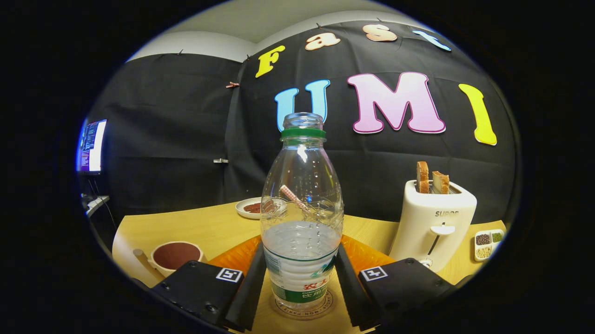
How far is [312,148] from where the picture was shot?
10.2 centimetres

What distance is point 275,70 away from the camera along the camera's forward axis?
76.5 cm

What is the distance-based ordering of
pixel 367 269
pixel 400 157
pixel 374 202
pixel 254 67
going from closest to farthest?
1. pixel 367 269
2. pixel 400 157
3. pixel 374 202
4. pixel 254 67

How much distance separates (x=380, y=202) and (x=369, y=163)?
15.8cm

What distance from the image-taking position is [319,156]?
0.102 metres

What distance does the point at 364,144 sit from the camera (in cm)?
49.2

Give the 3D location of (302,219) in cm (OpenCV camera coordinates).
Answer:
(0.1, 3.4, 9.2)

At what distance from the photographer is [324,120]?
1.901ft

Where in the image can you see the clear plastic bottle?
(301, 218)

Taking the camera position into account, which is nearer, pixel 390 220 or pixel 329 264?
pixel 329 264

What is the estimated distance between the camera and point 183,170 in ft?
2.665

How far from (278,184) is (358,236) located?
0.299 metres

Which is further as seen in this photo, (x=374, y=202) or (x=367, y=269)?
(x=374, y=202)

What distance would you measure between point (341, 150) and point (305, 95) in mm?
360

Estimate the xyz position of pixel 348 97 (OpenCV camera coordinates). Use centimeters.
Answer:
(18.3, -34.2, 51.0)

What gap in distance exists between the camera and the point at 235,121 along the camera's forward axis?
100.3 centimetres

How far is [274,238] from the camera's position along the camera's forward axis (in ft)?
0.312

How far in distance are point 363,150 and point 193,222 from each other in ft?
2.151

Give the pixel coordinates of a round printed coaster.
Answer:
(304, 310)
